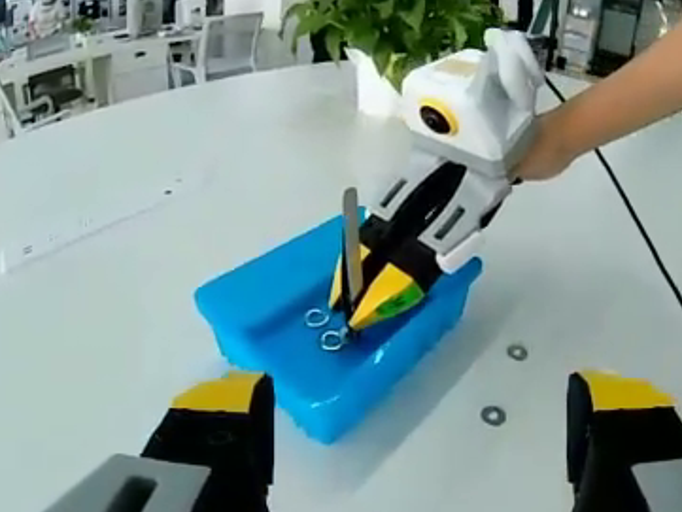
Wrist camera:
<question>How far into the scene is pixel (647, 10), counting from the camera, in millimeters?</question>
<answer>3434</answer>
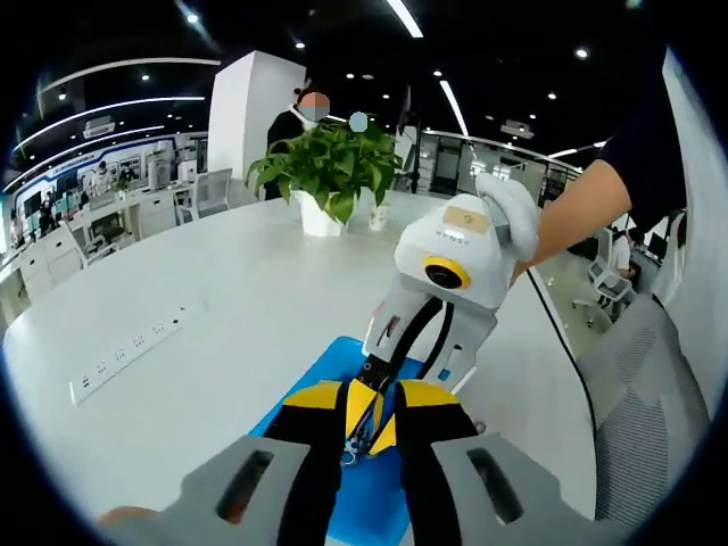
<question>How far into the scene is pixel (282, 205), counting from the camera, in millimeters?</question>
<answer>1010</answer>
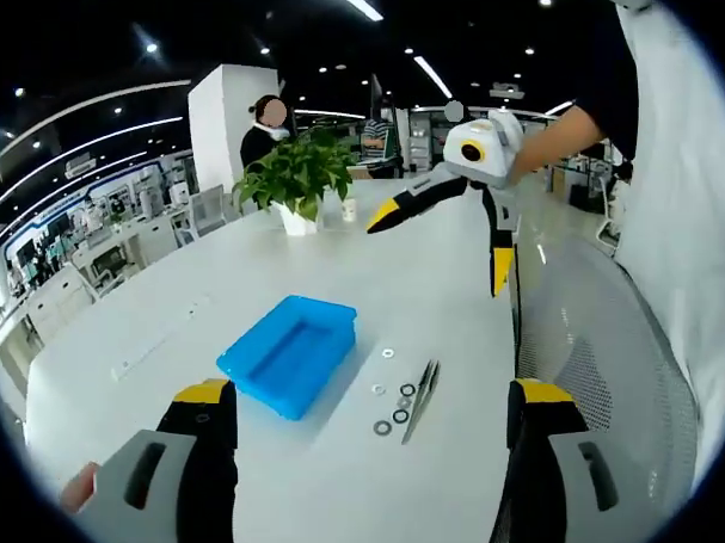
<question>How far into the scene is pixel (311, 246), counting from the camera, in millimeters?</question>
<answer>706</answer>
